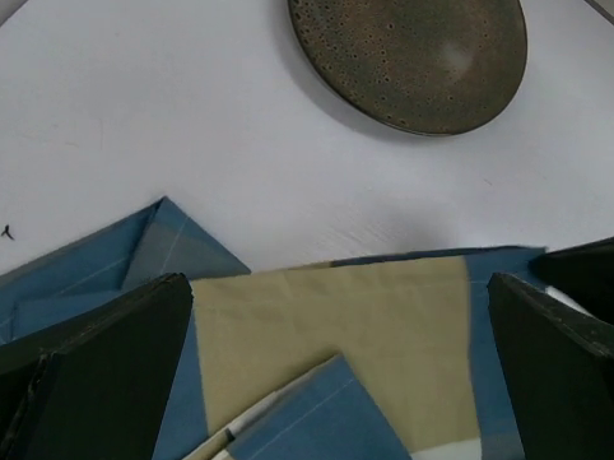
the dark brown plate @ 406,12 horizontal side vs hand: Right.
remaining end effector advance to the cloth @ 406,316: 5 inches.
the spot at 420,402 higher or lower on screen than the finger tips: Lower.
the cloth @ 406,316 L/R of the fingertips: Right.
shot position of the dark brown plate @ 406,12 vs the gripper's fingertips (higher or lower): Higher.
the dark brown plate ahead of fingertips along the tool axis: 15 inches.
